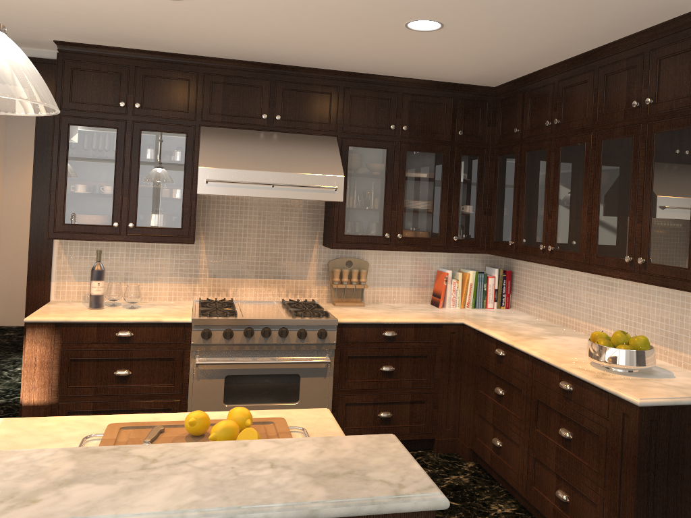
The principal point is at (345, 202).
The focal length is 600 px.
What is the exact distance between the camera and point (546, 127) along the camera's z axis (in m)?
3.78

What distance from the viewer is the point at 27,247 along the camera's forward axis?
7.22 metres

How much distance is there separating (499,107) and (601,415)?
2.40m

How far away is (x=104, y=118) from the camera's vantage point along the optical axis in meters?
3.83

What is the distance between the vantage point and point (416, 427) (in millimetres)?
4019

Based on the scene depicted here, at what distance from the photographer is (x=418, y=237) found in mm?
4344

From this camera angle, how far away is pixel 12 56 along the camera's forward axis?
3.85ft

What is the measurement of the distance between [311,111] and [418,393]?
2.06 metres

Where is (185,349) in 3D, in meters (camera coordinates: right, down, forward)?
(-0.98, 0.90, 3.66)

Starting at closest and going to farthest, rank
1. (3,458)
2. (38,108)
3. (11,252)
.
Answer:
1. (3,458)
2. (38,108)
3. (11,252)

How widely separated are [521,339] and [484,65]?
5.66 ft

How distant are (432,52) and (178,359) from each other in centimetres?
243

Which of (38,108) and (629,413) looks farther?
(629,413)

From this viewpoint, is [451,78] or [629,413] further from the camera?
[451,78]

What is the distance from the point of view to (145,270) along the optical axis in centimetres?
418

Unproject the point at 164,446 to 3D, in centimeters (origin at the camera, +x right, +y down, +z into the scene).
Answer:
(-40, 53, 130)

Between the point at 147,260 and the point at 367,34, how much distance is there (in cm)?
221

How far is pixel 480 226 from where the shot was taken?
4454 mm

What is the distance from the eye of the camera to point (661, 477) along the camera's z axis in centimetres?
248

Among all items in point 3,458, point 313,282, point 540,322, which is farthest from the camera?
point 313,282

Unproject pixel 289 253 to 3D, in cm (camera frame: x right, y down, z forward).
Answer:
(-42, 38, 442)

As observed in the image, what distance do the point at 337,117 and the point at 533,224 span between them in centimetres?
151

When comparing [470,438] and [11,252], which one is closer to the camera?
[470,438]
